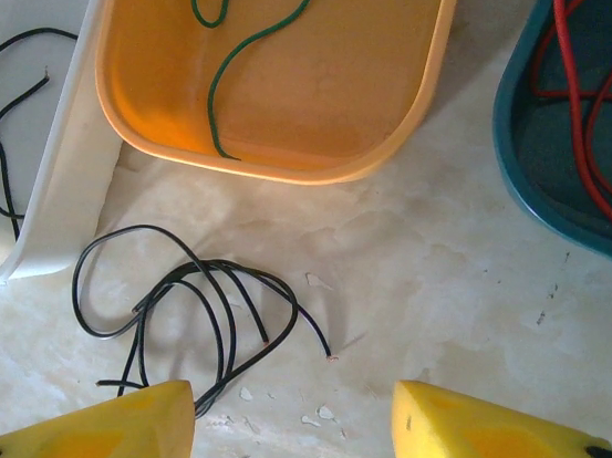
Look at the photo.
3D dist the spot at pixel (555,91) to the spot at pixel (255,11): 6.6 inches.
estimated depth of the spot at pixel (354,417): 9.1 inches.
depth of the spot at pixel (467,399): 3.2 inches.
